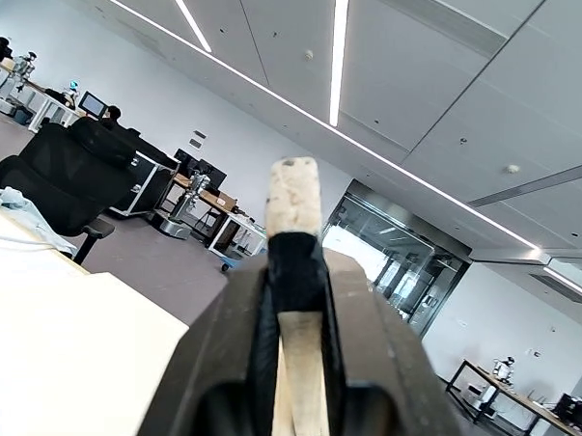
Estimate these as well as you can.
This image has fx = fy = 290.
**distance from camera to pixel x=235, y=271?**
Approximately 79mm.

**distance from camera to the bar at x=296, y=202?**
Approximately 72mm.

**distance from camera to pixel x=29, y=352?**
Approximately 391mm.

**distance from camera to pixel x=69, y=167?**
Approximately 1482mm.

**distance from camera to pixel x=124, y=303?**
Approximately 636mm.

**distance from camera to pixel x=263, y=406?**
Approximately 61mm.

